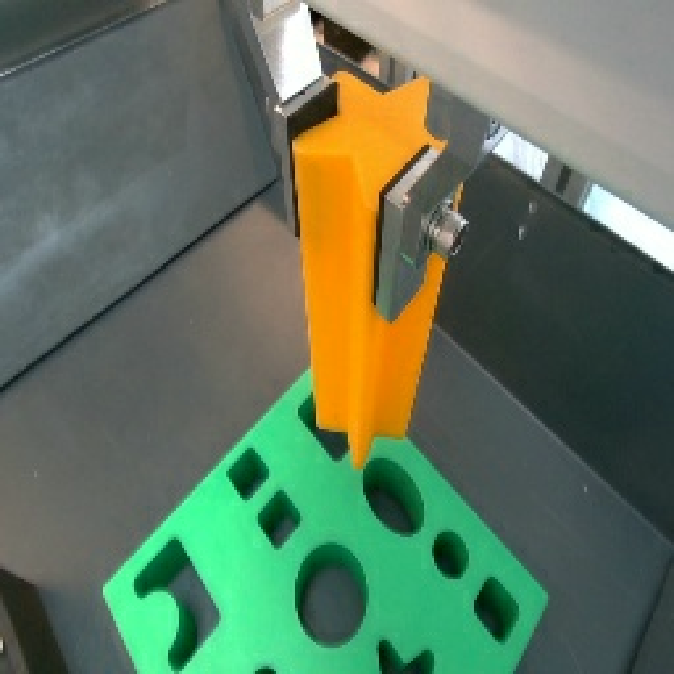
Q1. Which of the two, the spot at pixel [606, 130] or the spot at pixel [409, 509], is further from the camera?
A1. spot at pixel [409, 509]

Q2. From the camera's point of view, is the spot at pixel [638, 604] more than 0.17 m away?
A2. yes

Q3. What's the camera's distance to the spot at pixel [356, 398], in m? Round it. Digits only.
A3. 0.19

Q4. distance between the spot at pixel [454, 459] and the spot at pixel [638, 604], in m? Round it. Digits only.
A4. 0.16

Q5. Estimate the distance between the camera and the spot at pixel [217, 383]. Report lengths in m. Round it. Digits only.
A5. 0.43

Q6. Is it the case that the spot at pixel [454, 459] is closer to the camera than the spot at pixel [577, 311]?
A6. no

